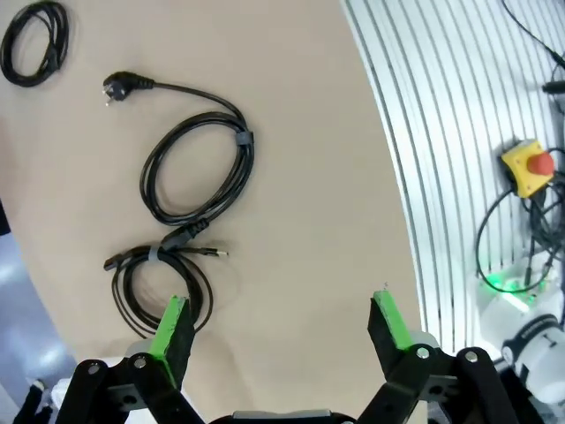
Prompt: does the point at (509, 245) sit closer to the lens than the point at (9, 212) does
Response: no

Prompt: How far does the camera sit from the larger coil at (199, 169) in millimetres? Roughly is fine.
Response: 365

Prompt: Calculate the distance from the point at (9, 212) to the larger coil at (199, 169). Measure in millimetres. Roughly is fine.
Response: 365

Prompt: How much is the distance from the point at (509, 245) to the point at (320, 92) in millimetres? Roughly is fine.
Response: 484

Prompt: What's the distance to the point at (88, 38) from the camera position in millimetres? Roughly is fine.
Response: 325

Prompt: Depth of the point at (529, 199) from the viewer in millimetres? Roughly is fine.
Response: 480

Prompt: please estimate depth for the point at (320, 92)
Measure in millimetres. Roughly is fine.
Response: 336

